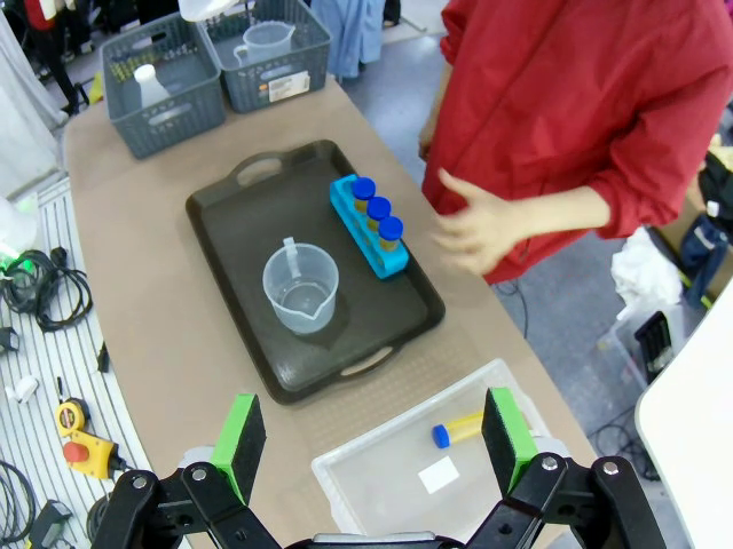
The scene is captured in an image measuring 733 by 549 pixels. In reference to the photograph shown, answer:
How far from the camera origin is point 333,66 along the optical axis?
185.3cm

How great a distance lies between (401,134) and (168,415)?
1755 mm

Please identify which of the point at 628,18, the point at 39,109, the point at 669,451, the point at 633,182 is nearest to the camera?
the point at 628,18

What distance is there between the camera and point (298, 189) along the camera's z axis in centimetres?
70.2

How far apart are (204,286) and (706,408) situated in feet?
3.198

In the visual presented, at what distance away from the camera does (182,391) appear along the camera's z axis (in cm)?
56.1

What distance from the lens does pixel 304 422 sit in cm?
56.0

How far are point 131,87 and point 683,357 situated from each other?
4.340 feet

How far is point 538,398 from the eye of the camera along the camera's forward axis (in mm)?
595

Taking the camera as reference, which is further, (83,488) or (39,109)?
(39,109)

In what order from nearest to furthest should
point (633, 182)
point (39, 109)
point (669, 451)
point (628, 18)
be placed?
point (628, 18)
point (633, 182)
point (669, 451)
point (39, 109)

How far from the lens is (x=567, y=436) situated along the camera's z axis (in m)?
0.568

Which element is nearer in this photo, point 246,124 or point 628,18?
point 628,18

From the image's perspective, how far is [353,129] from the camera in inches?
30.28

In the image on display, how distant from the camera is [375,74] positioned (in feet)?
7.003

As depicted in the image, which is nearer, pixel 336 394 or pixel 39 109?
pixel 336 394

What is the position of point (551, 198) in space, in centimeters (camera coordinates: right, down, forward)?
(24.6, -11.3, 51.1)

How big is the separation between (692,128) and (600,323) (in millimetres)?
1468

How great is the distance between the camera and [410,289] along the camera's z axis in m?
0.646

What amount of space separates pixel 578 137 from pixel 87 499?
1.027 metres

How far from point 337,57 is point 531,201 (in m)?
1.668

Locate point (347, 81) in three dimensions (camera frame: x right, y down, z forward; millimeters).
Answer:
(-106, -1098, 2093)

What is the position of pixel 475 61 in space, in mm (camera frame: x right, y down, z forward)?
(165, -337, 557)
